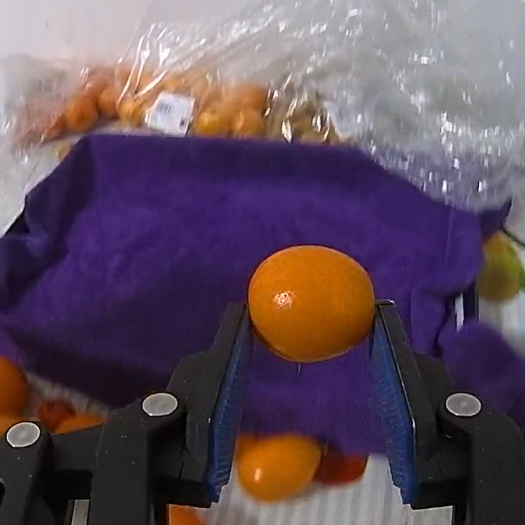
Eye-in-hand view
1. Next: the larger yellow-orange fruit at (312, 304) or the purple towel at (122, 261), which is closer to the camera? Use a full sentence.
Between the larger yellow-orange fruit at (312, 304) and the purple towel at (122, 261), the one closer to the camera is the larger yellow-orange fruit.
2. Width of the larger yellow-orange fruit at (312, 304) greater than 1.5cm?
yes
